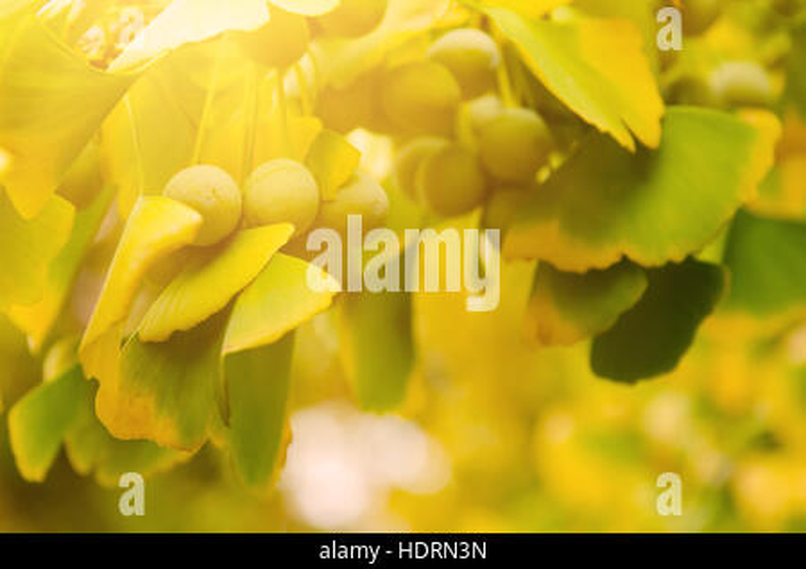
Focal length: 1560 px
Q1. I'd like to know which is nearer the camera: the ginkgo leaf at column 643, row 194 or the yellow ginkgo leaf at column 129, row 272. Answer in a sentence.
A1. The yellow ginkgo leaf is closer to the camera.

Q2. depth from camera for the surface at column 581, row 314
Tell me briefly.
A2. About 0.494 meters from the camera.

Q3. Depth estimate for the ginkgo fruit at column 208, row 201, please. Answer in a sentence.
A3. The camera is 0.435 meters from the ginkgo fruit at column 208, row 201.

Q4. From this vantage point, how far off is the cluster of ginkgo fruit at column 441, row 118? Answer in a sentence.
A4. The camera is 0.522 meters from the cluster of ginkgo fruit at column 441, row 118.

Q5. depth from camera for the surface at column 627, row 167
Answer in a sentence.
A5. The camera is 0.490 meters from the surface at column 627, row 167.

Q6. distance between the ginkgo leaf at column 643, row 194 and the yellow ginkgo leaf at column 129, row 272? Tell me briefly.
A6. ~0.166 meters

